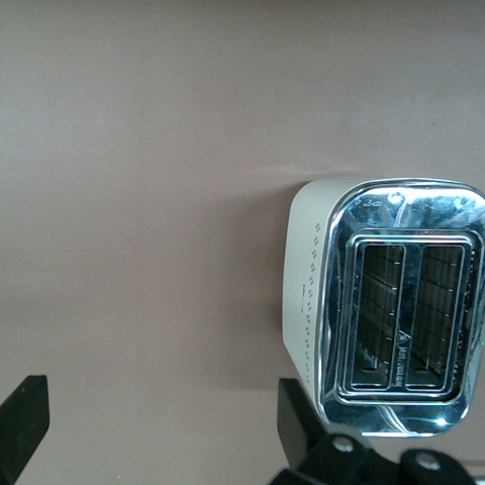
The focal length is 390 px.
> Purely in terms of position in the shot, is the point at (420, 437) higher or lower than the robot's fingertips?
lower
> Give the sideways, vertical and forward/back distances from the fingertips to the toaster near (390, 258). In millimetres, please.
right 194 mm, up 24 mm and forward 194 mm
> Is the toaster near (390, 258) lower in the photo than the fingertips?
no
